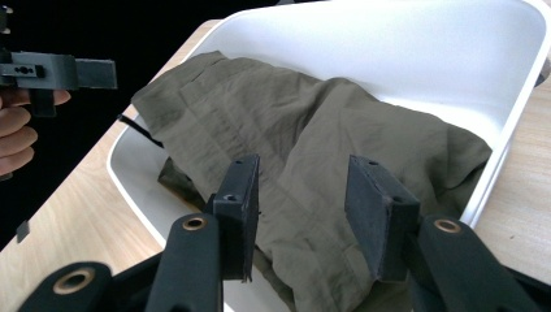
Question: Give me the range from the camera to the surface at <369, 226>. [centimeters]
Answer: 8.1cm from the camera.

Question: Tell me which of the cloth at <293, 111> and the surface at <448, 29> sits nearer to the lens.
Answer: the surface at <448, 29>

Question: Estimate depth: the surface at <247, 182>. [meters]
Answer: The camera is 0.082m from the surface at <247, 182>.

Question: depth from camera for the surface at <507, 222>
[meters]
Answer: About 0.167m.

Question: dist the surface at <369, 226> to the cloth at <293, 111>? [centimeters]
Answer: ~16.9cm

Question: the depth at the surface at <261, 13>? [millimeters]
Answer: Somewhere near 268mm.

